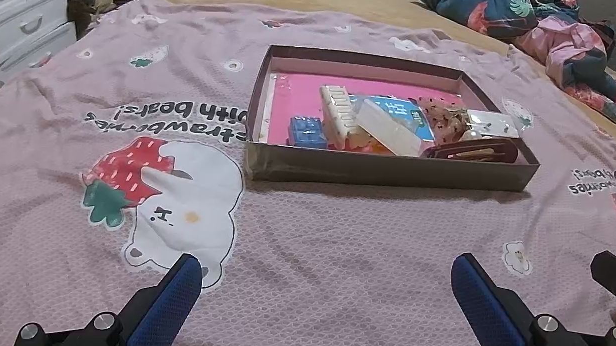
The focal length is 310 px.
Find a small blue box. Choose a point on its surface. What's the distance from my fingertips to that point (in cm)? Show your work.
Where the fingertips would meet: pixel (324, 254), depth ≈ 13.1 cm
Small blue box: pixel (306, 134), depth ≈ 27.3 cm
Forward = object depth - fingertip depth = 27.3 - 13.1 = 14.2 cm
Right of the fingertips ≈ -1.6 cm
Down from the fingertips ≈ -7.0 cm
Total distance = √(forward² + right² + down²) = √(14.2² + (-1.6)² + (-7.0)²) = 15.9 cm
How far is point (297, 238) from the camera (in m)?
0.212
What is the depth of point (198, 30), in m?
0.499
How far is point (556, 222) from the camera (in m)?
0.255
